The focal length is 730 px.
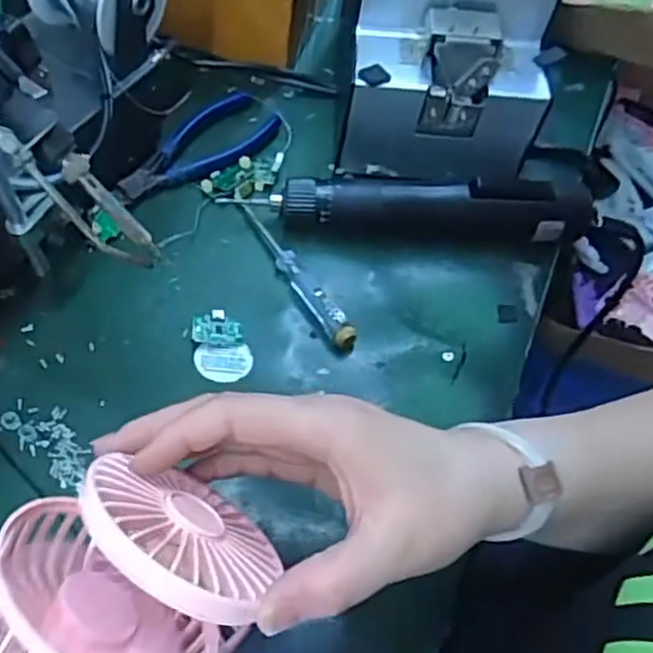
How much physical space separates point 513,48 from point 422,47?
0.222 ft

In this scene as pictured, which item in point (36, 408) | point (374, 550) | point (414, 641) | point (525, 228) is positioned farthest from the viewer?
point (525, 228)

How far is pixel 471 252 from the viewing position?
0.501 m

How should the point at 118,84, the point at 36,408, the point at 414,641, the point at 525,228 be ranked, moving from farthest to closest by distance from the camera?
the point at 525,228
the point at 118,84
the point at 36,408
the point at 414,641

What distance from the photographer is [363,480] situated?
0.281 m

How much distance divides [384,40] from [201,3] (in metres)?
0.150

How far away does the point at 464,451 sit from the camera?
0.998 ft

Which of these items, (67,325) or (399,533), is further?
(67,325)

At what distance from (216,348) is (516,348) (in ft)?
0.597

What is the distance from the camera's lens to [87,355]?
1.363 ft

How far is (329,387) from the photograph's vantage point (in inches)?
16.83

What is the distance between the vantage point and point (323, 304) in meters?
0.450

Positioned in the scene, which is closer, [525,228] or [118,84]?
[118,84]

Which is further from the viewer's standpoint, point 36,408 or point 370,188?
point 370,188

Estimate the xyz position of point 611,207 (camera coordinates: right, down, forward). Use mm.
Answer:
(335, -142, 936)

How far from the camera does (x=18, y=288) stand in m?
0.436

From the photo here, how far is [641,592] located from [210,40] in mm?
478

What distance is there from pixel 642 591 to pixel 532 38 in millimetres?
360

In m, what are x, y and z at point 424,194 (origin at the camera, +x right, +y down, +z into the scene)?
(0.060, -0.084, 0.483)

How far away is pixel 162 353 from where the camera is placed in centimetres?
42.6

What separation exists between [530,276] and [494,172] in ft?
0.258

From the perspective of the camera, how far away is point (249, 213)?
1.602 ft

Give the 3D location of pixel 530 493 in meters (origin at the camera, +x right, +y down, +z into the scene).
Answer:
(0.082, 0.069, 0.312)
